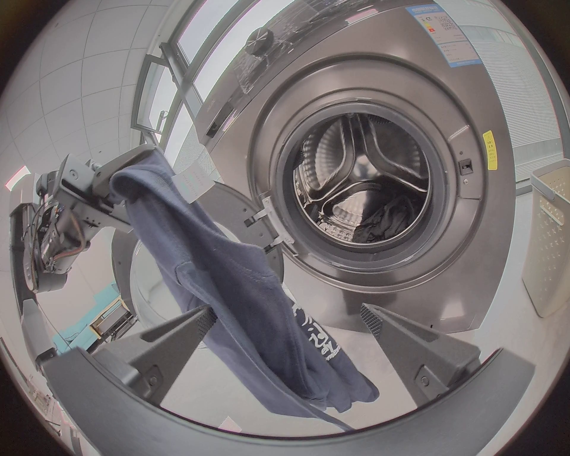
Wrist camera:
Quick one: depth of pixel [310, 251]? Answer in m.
0.370 meters from the camera.
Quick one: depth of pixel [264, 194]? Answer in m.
0.361 meters from the camera.
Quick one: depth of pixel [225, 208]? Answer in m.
0.317 meters from the camera.
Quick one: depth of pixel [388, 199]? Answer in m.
0.463 meters from the camera.
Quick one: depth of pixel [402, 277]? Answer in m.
0.265 meters from the camera.
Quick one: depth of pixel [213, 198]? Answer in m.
0.307 meters from the camera.
